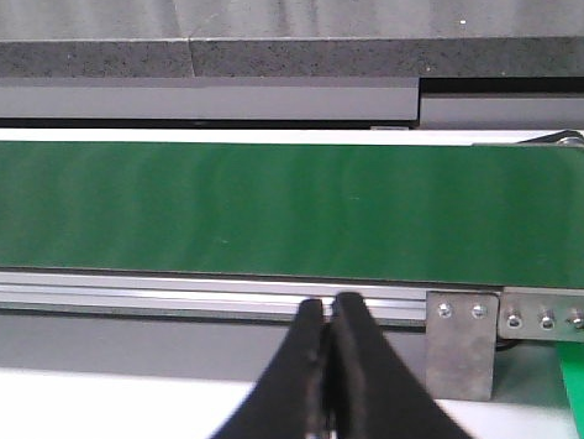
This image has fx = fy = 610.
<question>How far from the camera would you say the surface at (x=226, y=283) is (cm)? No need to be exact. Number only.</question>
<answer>31</answer>
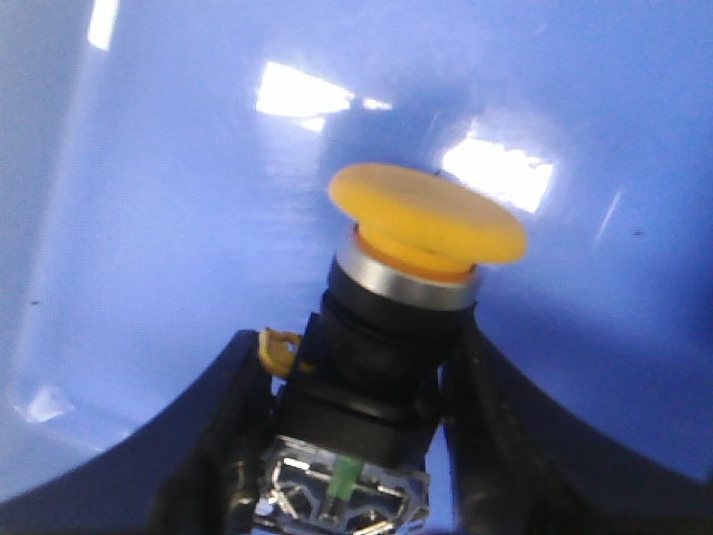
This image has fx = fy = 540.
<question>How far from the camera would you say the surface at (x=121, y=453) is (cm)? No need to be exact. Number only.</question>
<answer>8</answer>
